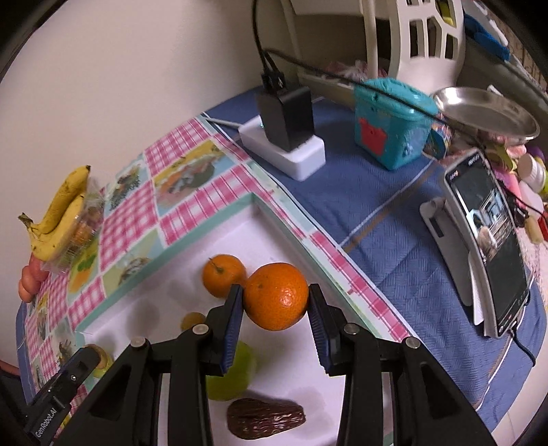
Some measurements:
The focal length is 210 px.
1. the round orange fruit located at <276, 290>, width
approximately 0.035 m
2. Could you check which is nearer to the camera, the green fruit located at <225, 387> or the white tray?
the green fruit
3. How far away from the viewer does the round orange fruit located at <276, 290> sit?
approximately 0.106 m
